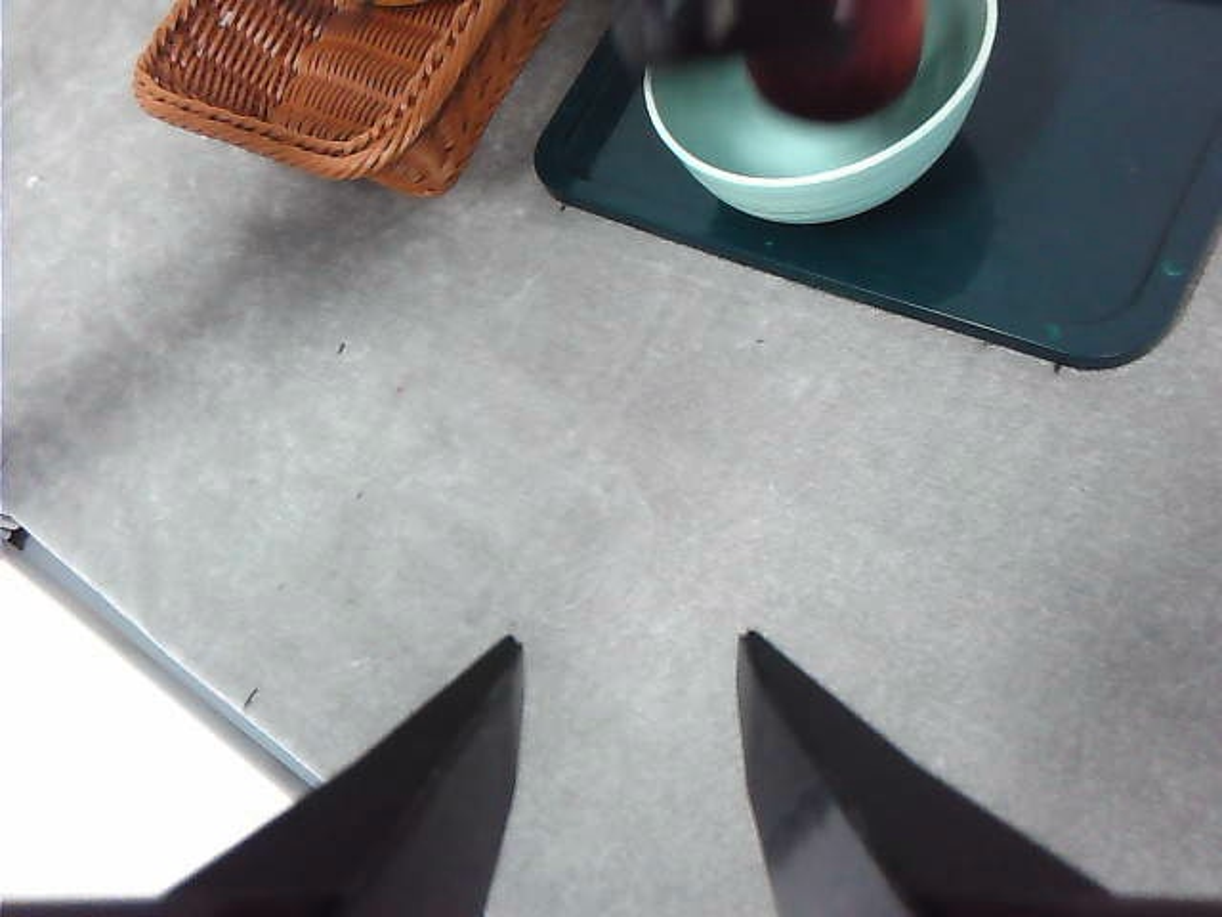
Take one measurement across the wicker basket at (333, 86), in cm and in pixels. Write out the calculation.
Physical size ≈ 17.5 cm
Edge pixels: (138, 97), (503, 97)
Apparent size = 503 - 138 = 365 px
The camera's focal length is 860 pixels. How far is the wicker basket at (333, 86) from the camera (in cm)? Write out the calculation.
Distance = focal length * physical size / apparent size = 860 * 17.5 / 365 = 41.2 cm
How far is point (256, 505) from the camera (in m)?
0.385
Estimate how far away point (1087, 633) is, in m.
0.261
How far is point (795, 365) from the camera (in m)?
0.323
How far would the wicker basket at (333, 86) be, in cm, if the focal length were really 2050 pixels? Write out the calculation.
Distance = focal length * physical size / apparent size = 2050 * 17.5 / 365 = 98.3 cm
